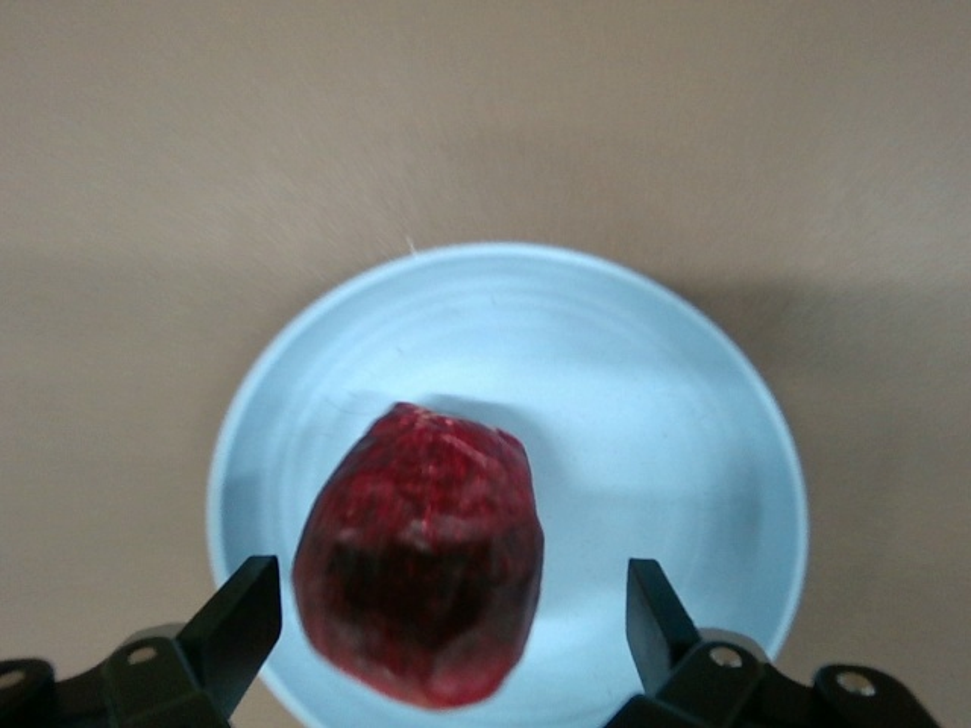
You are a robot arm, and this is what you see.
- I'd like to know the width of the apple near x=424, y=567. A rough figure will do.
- 6 centimetres
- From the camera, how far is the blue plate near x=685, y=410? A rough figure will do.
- 20 centimetres
